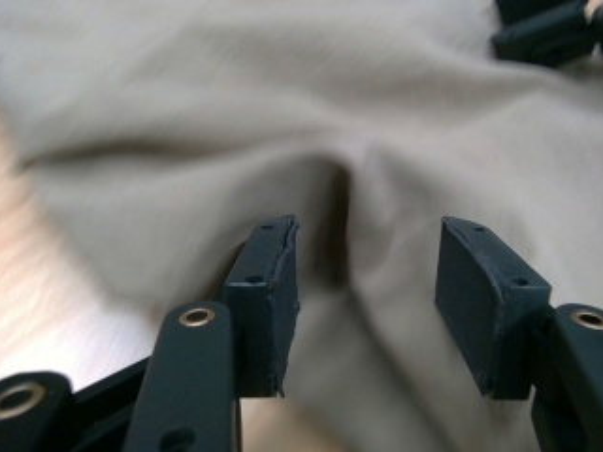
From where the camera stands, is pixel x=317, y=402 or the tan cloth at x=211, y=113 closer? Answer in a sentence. Pixel x=317, y=402 is closer.
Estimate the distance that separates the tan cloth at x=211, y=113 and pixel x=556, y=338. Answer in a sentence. That's roughly 5.9 inches.
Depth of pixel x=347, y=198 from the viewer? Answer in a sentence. The depth is 6.0 inches.
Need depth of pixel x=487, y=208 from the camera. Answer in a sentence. It's about 5.9 inches away.
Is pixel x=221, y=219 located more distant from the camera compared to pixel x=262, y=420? yes
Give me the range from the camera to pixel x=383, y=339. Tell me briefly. 4.4 inches from the camera.
